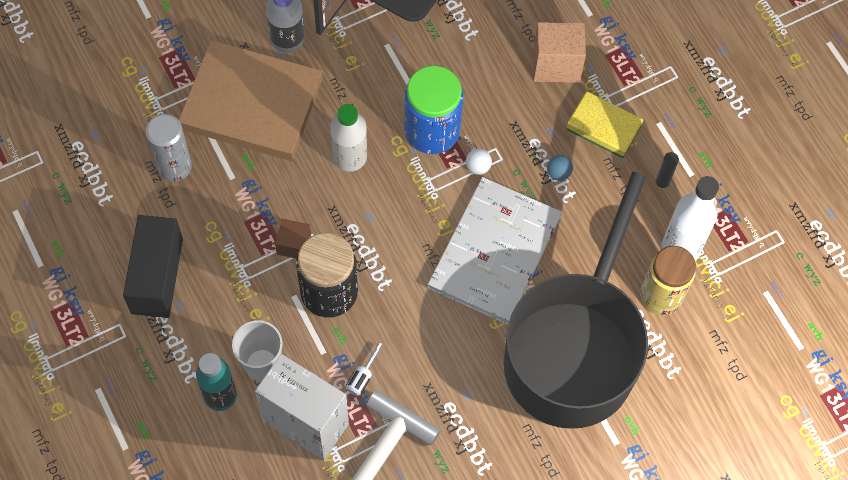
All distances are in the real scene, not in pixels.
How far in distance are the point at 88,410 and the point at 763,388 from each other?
3.235 feet

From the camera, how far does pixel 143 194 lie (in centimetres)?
251.7

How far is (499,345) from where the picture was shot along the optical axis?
243.7cm

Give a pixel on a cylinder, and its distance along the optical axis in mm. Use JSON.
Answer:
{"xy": [667, 169], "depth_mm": 2476}

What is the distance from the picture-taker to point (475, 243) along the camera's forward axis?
247.8 centimetres

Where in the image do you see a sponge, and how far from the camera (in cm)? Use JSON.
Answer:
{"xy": [604, 124], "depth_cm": 254.9}

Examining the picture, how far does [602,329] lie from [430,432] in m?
0.306

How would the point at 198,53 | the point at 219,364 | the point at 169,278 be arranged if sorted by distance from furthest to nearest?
1. the point at 198,53
2. the point at 169,278
3. the point at 219,364

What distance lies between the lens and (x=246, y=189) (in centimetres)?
252.4

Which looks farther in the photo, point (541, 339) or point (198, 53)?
point (198, 53)

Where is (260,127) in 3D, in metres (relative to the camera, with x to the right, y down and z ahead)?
(-0.251, -0.173, 2.533)

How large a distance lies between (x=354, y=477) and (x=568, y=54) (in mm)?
722

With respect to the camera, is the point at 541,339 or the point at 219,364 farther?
the point at 541,339

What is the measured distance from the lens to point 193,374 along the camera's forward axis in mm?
2411

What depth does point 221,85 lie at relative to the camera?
255.9cm

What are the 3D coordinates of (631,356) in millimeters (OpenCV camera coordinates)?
(306, 172, 2430)

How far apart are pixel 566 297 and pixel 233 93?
60.7 cm

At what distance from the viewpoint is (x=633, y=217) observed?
2518mm

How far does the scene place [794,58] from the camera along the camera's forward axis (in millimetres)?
2628
